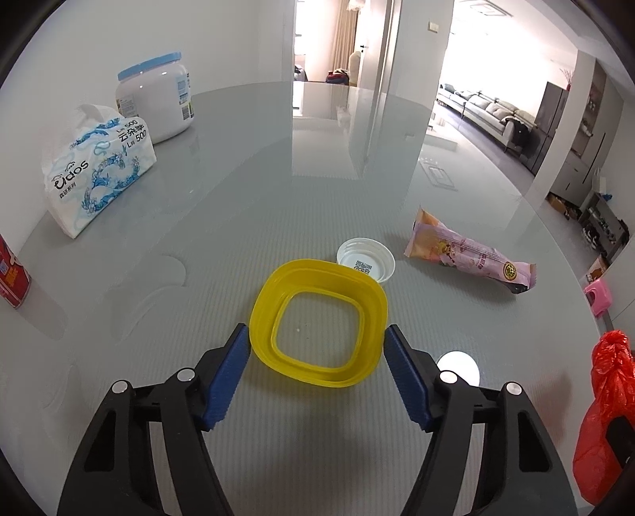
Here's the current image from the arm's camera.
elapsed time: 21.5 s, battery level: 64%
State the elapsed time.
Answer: The elapsed time is 21.5 s.
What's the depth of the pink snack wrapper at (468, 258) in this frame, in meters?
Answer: 0.160
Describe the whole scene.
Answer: A black gripper with blue fingertips reaches over a shiny pale table holding a yellow lid-like frame, a white cap, a pink snack package, a tissue pack and a white tub with a blue lid. A red plastic bag sits at the right edge. Behind the table, a bright home interior shows a grey sofa and an open doorway.
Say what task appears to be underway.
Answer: Possibly picking up a yellow lid
